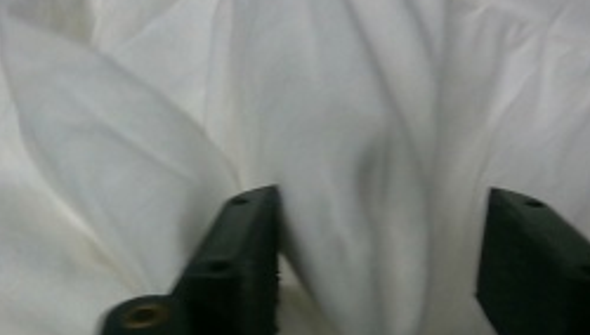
Straight-line distance, the surface at (366, 227) to the surface at (97, 225)? (in meters) No need to be exact. 0.07
Straight-line distance, the dress at (362, 218) to the surface at (364, 95)? (in meters) No need to be exact. 0.04
Straight-line distance, the surface at (338, 107) to the surface at (454, 201)? (in meters) No need to be exact. 0.05
Straight-line distance, the surface at (586, 322) to the surface at (74, 232)? (in meters) No need to be exact. 0.14
